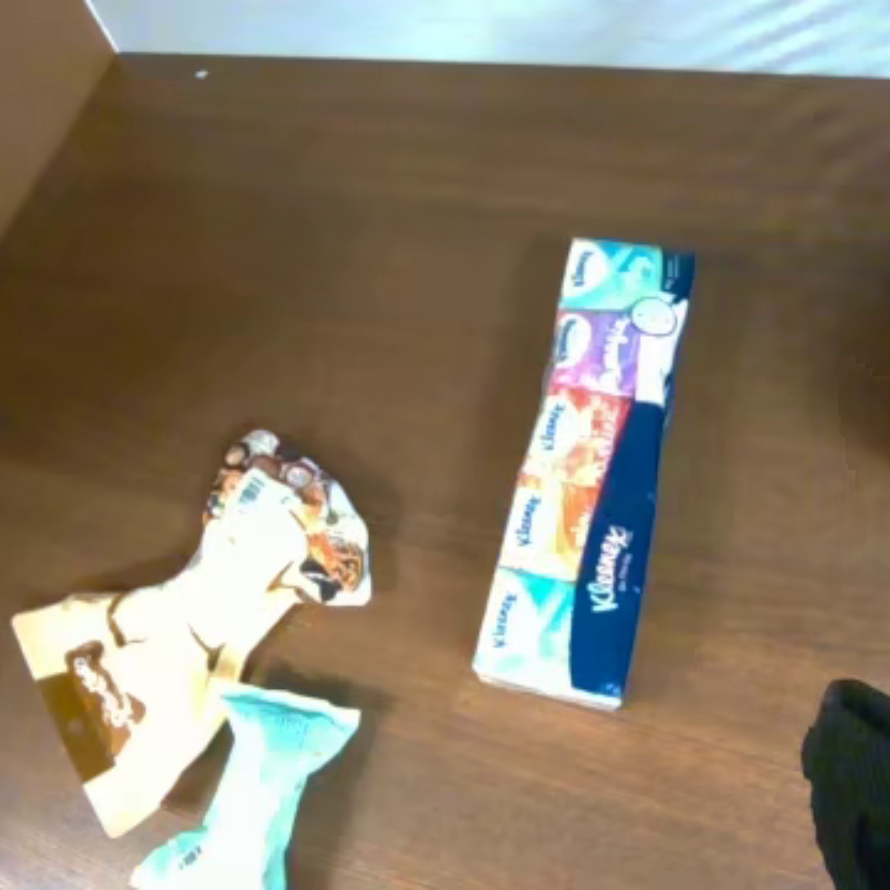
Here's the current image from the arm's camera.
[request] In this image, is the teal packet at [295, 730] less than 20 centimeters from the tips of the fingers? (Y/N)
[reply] N
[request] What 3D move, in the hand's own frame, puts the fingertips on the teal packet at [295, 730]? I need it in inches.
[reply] 2.6 to the left, 10.0 down and 9.8 forward
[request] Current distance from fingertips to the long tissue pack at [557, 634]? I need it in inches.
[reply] 12.3
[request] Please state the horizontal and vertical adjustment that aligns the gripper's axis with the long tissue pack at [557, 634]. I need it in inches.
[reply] 2.6 to the right and 7.2 down
